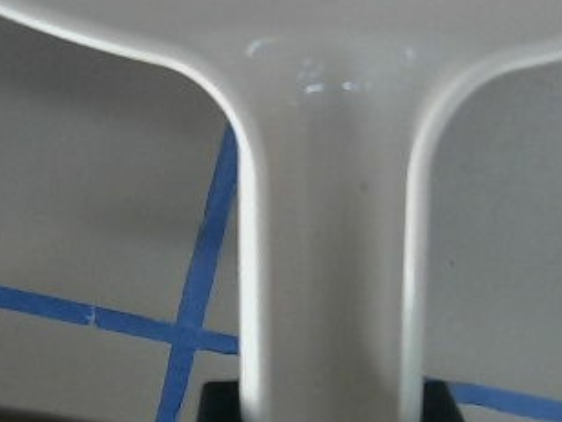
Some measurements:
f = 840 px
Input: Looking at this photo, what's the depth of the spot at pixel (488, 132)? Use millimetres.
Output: About 334 mm.
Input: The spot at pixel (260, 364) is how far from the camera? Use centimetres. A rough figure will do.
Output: About 14 cm.
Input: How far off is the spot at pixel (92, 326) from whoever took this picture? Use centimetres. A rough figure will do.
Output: About 33 cm.
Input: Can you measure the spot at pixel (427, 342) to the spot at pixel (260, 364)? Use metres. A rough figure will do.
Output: About 0.22 m.
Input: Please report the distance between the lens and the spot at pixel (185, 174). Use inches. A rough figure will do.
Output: About 13 in.
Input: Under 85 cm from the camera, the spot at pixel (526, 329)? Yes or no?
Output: Yes.
